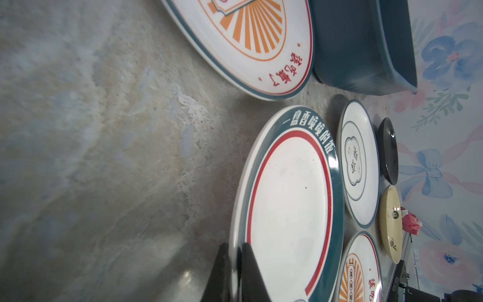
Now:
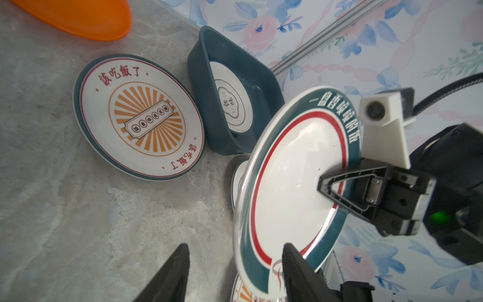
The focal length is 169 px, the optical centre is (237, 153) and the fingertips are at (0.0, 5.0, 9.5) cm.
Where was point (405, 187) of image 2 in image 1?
out of view
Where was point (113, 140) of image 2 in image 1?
[190, 4]
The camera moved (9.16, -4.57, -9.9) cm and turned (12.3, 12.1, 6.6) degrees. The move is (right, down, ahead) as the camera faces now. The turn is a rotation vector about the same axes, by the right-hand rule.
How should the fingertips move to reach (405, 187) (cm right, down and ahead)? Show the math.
Match in image 1: out of view, so can't triangulate
Depth by eye ≈ 18.0 cm
Right of the camera ≈ 17.9 cm
Down from the camera ≈ 3.4 cm
Offset = (right, down, depth) - fingertips = (17.9, 3.4, 18.0) - (0.0, 5.0, 9.5) = (17.9, -1.6, 8.5) cm
Between the fingers? no
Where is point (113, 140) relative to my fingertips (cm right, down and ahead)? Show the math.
Match in image 1: (190, 4)
Lens distortion: small
With the camera's turn undone = (190, 4) rotated by (-12.3, -12.1, -6.6) degrees = (145, 57)
Disparity in y = 57 - 140 = -83 px
Pixels from centre = 57 - 153 = -96 px
Depth = (focal length * move down - pixels from centre * move ahead) / disparity = (169 * (-4.57) - (-96) * (-9.9)) / (-83) = (-772.33 - 950.4) / (-83) = -1722.73 / (-83) = 20.8 cm
Right of the camera = (x - centre x) * depth / focal length = (113 - 237) * 20.8 / 169 = -15.3 cm
Down from the camera = (y - centre y) * depth / focal length = (140 - 153) * 20.8 / 169 = -1.6 cm
Offset = (right, down, depth) - fingertips = (-15.3, -1.6, 20.8) - (0.0, 5.0, 9.5) = (-15.3, -6.6, 11.3) cm
Between the fingers? no
